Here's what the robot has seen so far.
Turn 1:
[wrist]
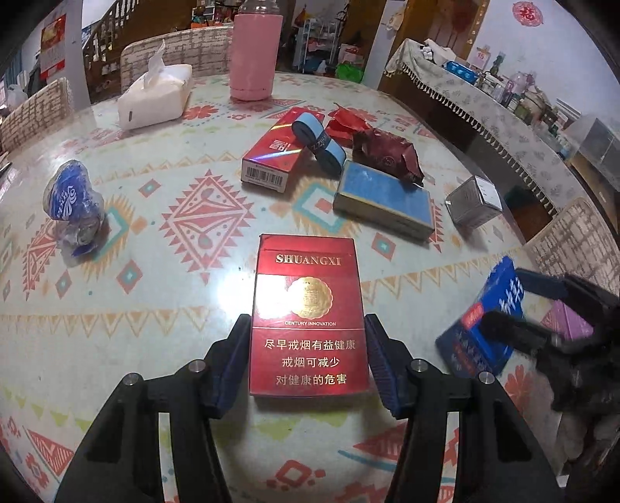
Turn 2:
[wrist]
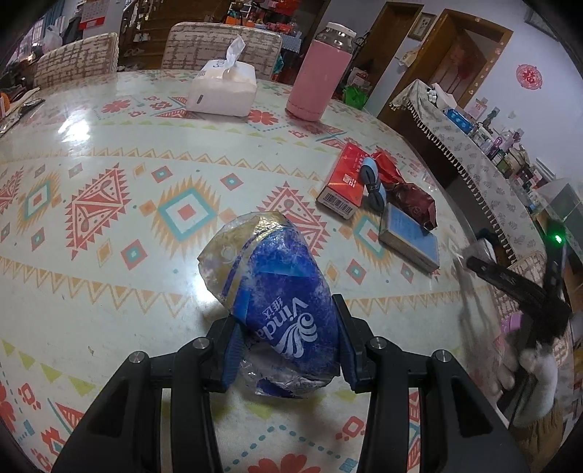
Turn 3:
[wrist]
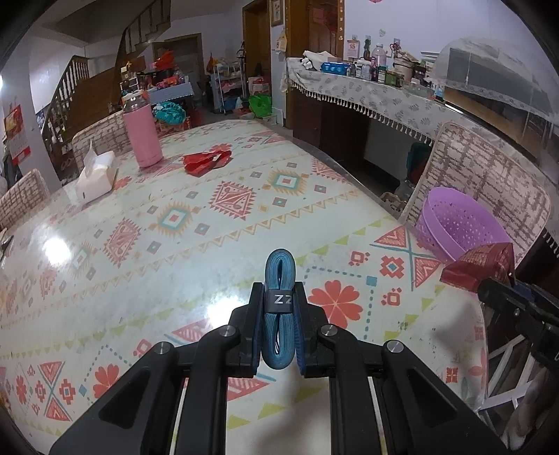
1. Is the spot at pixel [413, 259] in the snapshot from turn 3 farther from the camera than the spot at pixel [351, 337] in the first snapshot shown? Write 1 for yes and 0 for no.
1
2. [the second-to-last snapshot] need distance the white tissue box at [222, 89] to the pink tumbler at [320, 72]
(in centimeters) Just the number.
15.4
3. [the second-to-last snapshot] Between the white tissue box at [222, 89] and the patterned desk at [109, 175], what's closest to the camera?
patterned desk
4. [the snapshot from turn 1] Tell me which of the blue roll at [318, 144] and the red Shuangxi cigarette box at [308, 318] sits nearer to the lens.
red Shuangxi cigarette box
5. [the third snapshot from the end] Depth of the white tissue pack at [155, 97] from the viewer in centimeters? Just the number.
20.0
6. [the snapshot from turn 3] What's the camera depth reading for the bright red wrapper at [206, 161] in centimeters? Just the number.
38.2
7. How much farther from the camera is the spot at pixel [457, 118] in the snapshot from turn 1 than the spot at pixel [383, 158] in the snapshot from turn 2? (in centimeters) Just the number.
77.5
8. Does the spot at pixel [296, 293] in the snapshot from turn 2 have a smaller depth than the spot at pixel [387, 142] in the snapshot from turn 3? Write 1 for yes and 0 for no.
1
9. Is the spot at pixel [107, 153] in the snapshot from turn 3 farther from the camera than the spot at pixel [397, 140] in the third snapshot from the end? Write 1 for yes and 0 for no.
1
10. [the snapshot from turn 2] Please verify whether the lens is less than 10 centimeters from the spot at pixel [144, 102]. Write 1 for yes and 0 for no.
0
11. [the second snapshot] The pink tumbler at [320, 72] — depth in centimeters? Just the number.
27.3
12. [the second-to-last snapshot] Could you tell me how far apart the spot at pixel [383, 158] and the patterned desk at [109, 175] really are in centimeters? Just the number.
36.0
